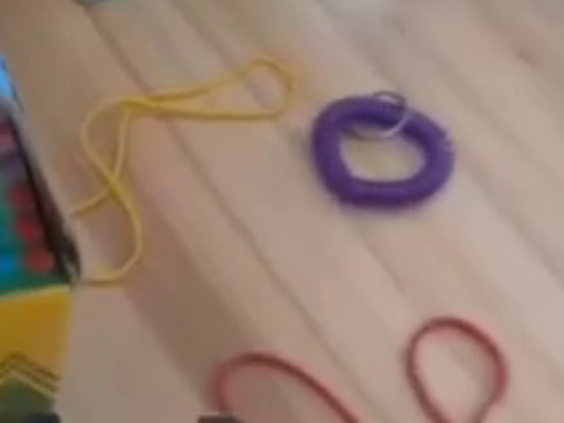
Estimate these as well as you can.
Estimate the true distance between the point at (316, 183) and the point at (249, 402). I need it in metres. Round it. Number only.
0.09
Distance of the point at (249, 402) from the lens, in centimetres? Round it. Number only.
27
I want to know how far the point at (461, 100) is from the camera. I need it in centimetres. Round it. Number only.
38
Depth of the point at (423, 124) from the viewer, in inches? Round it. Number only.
14
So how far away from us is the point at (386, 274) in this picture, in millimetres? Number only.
318
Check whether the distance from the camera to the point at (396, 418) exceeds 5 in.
Yes
